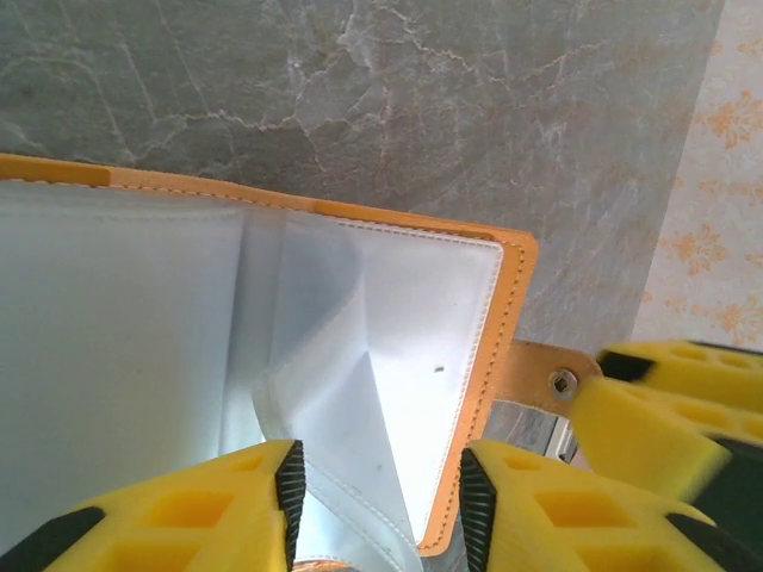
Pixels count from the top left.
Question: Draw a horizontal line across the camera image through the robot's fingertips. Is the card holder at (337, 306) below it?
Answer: no

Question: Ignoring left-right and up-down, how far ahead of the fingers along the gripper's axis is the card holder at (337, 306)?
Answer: 30 mm

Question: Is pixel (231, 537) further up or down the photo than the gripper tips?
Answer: down

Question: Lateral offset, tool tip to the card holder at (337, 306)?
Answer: left by 11 mm

